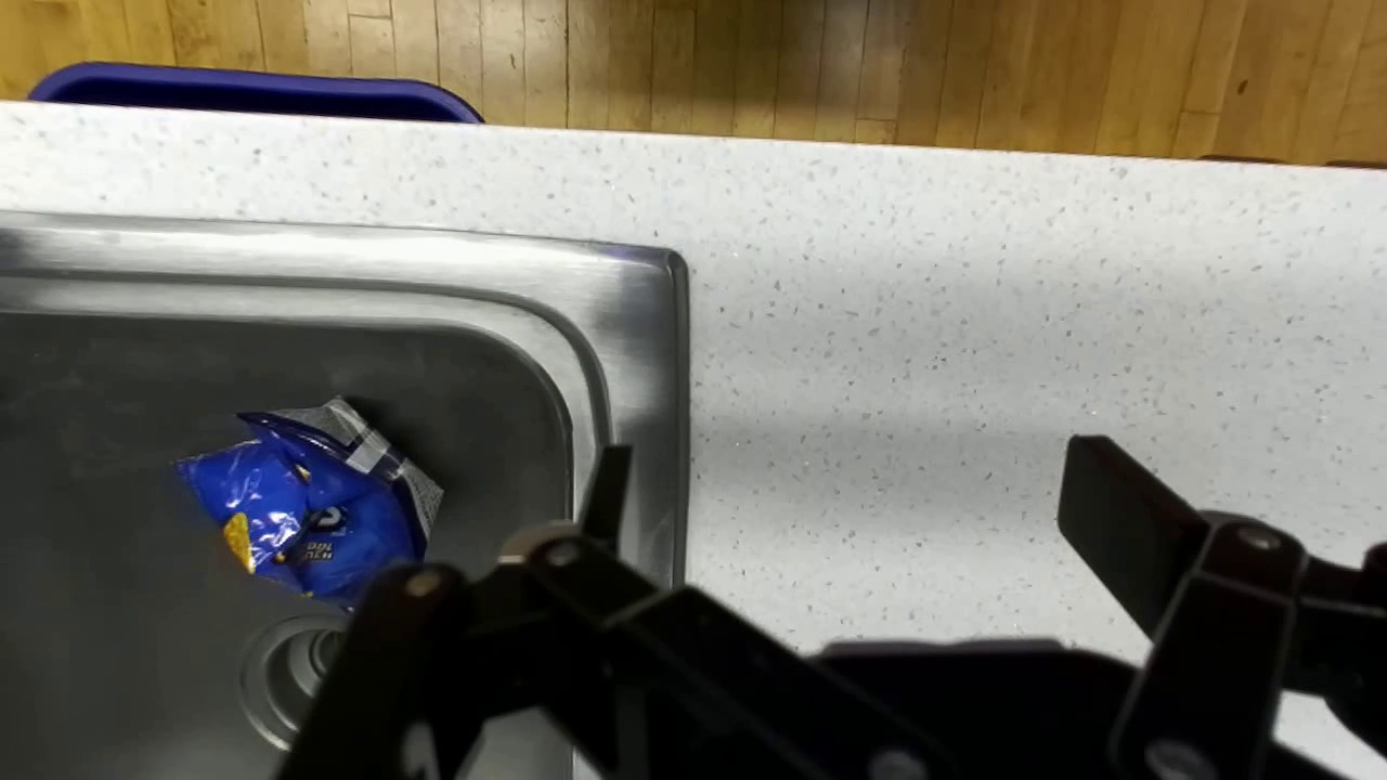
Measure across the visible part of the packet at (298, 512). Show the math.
Real size ≈ 9.8 cm
Edges: (238, 561), (387, 441)
Size in the image = √((387 - 238)² + (561 - 441)²) = 191 px
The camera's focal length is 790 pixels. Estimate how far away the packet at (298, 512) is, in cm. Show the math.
Distance = focal length · real size / size in the image = 790 · 9.8 / 191 = 40.5 cm
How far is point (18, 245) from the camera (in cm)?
30.2
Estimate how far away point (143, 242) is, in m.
0.30
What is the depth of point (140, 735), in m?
0.54
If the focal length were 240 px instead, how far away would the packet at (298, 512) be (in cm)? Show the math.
Distance = focal length · real size / size in the image = 240 · 9.8 / 191 = 12.3 cm
